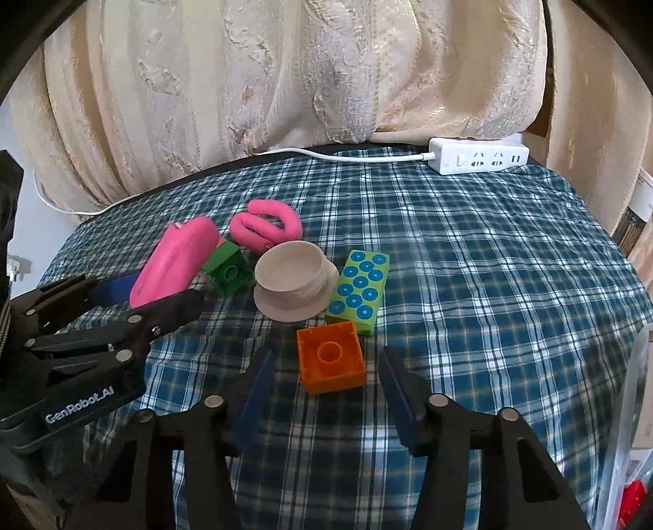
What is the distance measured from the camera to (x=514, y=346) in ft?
0.417

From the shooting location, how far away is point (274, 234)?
208 millimetres

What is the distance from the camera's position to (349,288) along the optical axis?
0.527 ft

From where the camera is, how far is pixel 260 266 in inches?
6.86

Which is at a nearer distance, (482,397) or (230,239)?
(482,397)

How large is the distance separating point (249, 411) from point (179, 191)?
1.417 ft

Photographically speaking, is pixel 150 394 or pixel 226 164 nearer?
pixel 150 394

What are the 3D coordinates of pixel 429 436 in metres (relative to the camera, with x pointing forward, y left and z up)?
(0.061, -0.030, -0.044)

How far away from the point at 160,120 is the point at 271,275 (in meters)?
0.423

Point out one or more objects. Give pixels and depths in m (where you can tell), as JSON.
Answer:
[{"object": "orange brick", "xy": [331, 363], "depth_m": 0.120}, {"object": "green brick", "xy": [226, 274], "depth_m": 0.180}, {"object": "beige round lid", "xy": [291, 281], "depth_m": 0.163}, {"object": "clear plastic container", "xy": [628, 428]}, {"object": "white power strip", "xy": [477, 160], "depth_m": 0.265}]

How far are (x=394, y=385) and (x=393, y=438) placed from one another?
47 millimetres

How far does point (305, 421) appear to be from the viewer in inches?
4.84

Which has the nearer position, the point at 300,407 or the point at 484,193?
the point at 300,407

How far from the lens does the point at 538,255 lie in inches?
6.73

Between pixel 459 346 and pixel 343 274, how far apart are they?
89 millimetres

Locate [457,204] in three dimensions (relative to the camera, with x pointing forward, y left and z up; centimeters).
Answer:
(23.0, -13.5, 8.7)

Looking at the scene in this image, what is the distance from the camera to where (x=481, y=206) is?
0.227 meters

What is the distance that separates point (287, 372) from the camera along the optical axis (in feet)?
0.468
